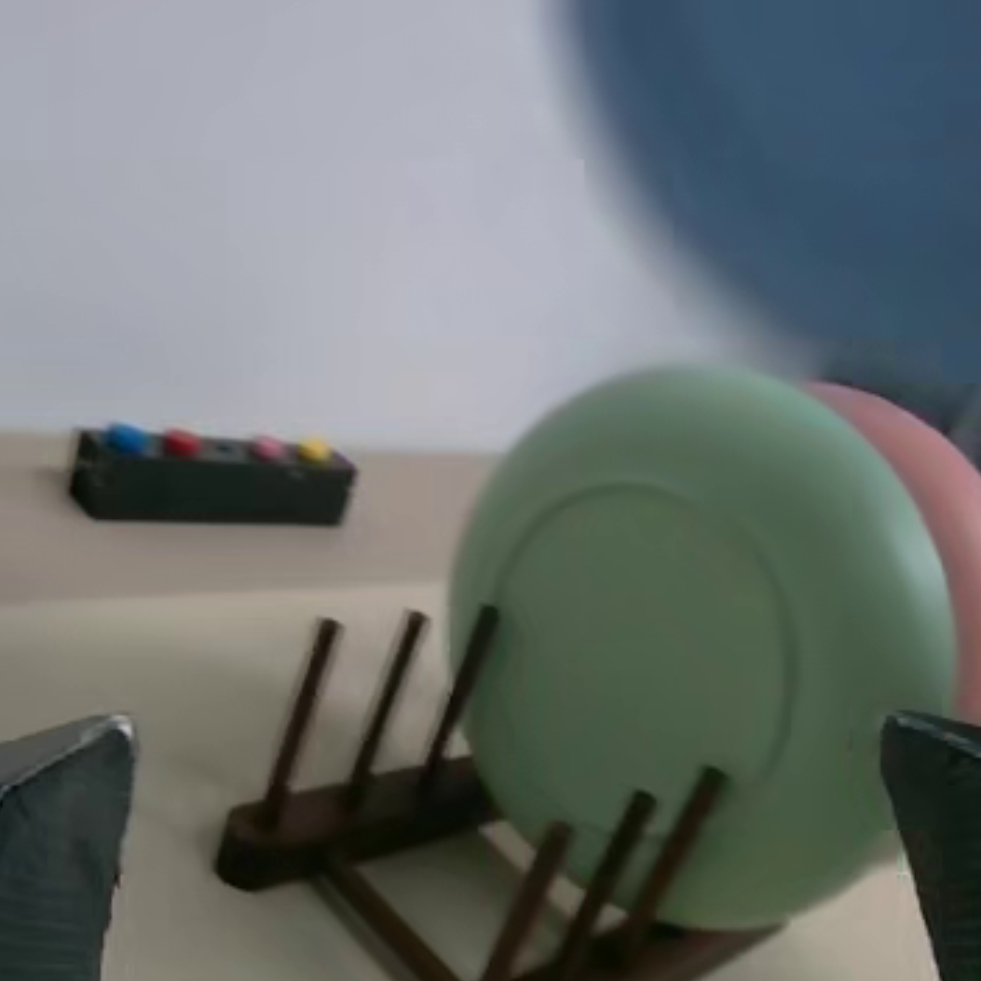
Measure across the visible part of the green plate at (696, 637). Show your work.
Real size ~ 15.9 cm
Edges: (580, 876), (812, 402)
Size in pixels = sqrt((812 - 580)**2 + (876 - 402)**2) = 528 px
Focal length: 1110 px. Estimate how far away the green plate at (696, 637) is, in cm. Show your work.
Depth = focal length * real size / size in pixels = 1110 * 15.9 / 528 = 33.4 cm
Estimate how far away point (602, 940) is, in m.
0.35
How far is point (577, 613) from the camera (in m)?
0.34
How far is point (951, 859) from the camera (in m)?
0.09
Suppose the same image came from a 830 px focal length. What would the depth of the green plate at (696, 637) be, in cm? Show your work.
Depth = focal length * real size / size in pixels = 830 * 15.9 / 528 = 25.0 cm
